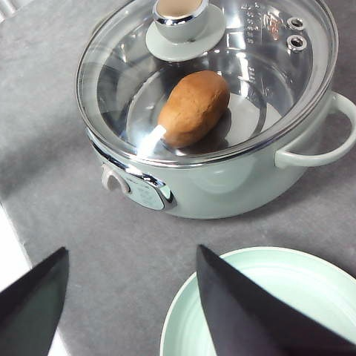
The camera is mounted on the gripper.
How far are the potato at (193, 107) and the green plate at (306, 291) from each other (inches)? 8.1 inches.
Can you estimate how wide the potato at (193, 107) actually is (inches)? 2.3 inches.
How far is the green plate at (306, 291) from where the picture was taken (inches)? 12.4 inches.
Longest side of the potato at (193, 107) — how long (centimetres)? 8.9 centimetres.
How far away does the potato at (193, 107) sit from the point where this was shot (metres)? 0.338 metres.
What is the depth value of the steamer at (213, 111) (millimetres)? 347 millimetres.
